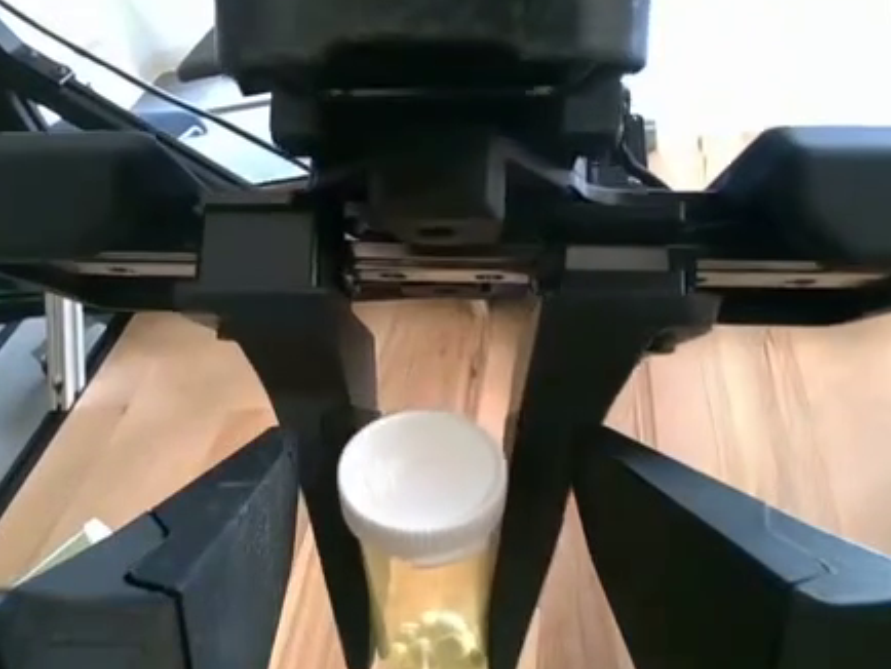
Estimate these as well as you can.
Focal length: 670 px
| gap fingertips the yellow bottle at <421, 553> (cm) | 2 |
